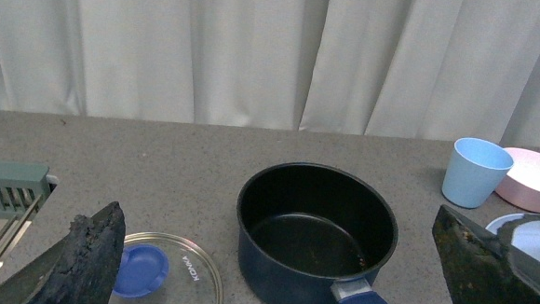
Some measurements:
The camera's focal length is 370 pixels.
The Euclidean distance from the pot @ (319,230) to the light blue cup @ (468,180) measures 233 mm.
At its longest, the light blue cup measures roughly 104 mm.
